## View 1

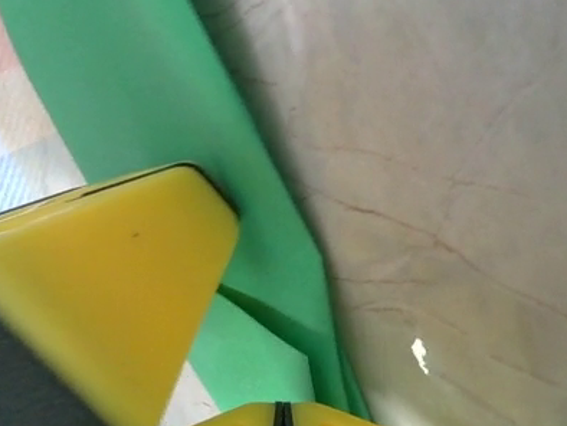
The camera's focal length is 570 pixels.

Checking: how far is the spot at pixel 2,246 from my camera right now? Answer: Somewhere near 6.8 centimetres.
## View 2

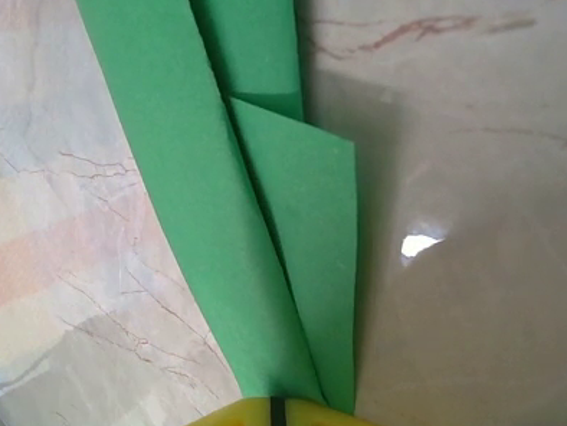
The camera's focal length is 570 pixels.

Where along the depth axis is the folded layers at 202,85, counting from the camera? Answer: It's 7.2 centimetres away.
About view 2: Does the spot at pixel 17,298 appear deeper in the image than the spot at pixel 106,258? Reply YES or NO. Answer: YES
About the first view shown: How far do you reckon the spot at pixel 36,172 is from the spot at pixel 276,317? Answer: Close to 16.6 centimetres.
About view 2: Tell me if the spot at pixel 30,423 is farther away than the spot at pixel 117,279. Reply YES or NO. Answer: YES
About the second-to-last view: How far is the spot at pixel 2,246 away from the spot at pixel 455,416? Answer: Somewhere around 6.7 centimetres.
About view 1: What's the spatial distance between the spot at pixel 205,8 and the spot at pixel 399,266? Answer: It's about 4.5 centimetres.
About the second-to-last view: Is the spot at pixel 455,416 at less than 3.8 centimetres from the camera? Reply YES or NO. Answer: NO
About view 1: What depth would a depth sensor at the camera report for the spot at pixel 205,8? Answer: 8.0 centimetres, roughly.
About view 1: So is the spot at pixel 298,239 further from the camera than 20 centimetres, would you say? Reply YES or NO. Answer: NO
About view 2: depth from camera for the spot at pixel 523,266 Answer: It's about 5.4 centimetres away.
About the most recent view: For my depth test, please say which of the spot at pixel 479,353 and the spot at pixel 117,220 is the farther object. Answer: That's the spot at pixel 117,220.
